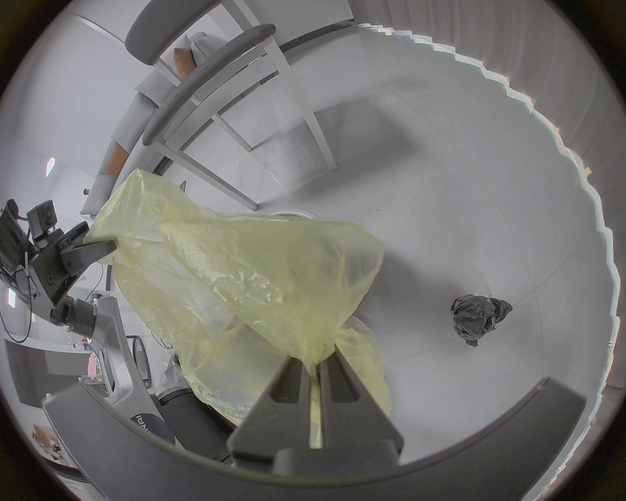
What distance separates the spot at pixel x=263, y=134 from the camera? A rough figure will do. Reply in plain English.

From the viewpoint of this photo, the spot at pixel x=263, y=134 is 744 millimeters away.

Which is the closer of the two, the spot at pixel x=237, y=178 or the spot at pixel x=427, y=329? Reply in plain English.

From the camera's viewpoint, the closer of the spot at pixel x=237, y=178 and the spot at pixel x=427, y=329 is the spot at pixel x=427, y=329.

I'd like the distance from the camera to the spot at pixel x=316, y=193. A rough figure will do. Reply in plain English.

Seen from the camera, the spot at pixel x=316, y=193 lies at a depth of 539 millimeters.

